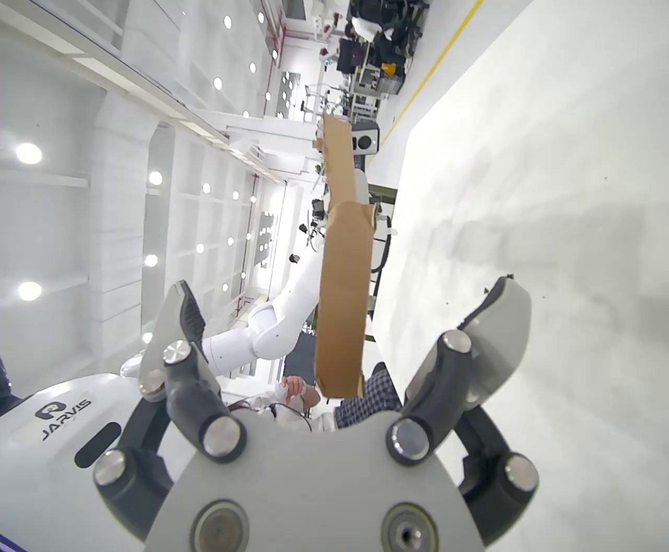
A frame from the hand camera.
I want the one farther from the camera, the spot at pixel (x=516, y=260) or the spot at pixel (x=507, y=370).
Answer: The spot at pixel (x=516, y=260).
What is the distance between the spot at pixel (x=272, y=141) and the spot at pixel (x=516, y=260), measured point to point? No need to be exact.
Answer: Around 526 cm.
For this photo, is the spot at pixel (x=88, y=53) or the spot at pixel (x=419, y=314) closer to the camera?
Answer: The spot at pixel (x=419, y=314).
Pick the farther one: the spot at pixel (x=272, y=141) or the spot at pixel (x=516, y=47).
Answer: The spot at pixel (x=272, y=141).
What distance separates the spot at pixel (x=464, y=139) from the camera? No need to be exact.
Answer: Around 37 cm.
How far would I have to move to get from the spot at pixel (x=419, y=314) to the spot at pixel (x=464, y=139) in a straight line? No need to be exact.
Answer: Around 29 cm.
